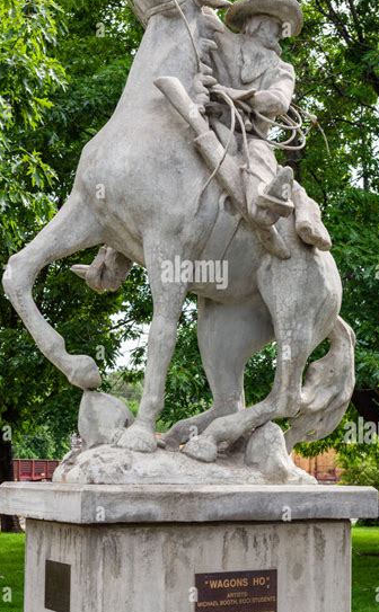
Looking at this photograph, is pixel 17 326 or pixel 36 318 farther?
pixel 17 326

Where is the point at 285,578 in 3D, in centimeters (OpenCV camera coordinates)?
(51, 143, 513)

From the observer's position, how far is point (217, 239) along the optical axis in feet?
17.8

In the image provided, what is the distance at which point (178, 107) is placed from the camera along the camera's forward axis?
17.6 ft

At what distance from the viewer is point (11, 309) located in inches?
699

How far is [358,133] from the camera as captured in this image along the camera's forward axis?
1512 cm

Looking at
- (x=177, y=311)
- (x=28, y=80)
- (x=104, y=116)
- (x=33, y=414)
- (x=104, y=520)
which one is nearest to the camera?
(x=104, y=520)

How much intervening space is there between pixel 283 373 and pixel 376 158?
10.6m

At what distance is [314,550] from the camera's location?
5261 mm

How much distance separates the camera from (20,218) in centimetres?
1079

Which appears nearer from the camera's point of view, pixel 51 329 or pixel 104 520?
pixel 104 520

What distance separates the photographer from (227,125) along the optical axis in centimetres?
571

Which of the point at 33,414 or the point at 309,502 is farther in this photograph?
the point at 33,414

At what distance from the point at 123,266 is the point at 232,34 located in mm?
1561

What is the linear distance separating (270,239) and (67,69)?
10548 mm

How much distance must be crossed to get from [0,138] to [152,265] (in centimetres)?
524

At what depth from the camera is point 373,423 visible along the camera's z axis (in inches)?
621

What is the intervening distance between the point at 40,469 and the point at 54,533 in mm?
34959

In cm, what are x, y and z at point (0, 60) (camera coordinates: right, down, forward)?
(-202, -263, 1043)

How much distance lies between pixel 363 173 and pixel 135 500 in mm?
11405

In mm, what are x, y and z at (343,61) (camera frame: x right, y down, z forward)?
(2466, -3921, 15588)

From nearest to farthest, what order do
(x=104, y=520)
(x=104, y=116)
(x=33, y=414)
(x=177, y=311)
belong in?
(x=104, y=520)
(x=177, y=311)
(x=104, y=116)
(x=33, y=414)

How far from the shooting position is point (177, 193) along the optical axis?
5310 mm
